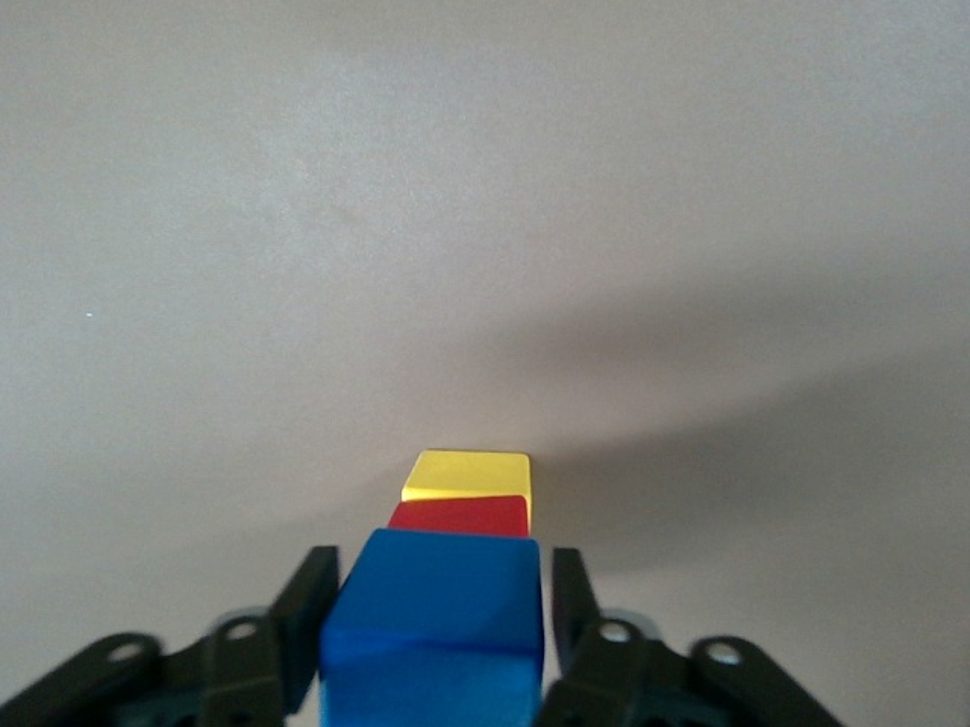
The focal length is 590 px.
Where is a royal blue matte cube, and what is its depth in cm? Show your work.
Location: (432, 629)
Edge pixels: (323, 628), (541, 628)
Apparent size = 541 − 323 = 218 px
Actual size ≈ 4.7 cm
Distance = focal length × actual size ÷ apparent size = 590 × 4.7 ÷ 218 = 12.7 cm
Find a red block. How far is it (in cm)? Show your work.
Location: (473, 515)
Edge pixels: (397, 509), (527, 516)
Apparent size = √((527 − 397)² + (516 − 509)²) = 130 px
Actual size ≈ 4.8 cm
Distance = focal length × actual size ÷ apparent size = 590 × 4.8 ÷ 130 = 21.8 cm
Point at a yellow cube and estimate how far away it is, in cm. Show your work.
Location: (443, 476)
Edge pixels: (412, 468), (530, 489)
Apparent size = √((530 − 412)² + (489 − 468)²) = 120 px
Actual size ≈ 5.1 cm
Distance = focal length × actual size ÷ apparent size = 590 × 5.1 ÷ 120 = 25.1 cm
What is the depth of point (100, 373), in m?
0.273
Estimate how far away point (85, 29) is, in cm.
24.5
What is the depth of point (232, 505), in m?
0.282
